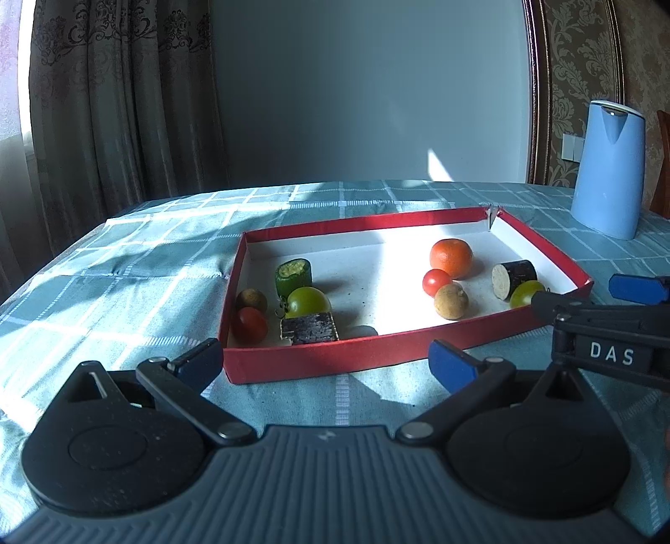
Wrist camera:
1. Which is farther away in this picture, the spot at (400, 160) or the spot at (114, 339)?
The spot at (400, 160)
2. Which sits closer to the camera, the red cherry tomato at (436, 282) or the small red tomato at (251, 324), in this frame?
The small red tomato
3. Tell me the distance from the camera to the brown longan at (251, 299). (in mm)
241mm
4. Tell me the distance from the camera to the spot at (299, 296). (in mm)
226mm
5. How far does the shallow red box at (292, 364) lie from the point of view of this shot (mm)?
187mm
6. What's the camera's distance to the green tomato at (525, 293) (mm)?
220mm
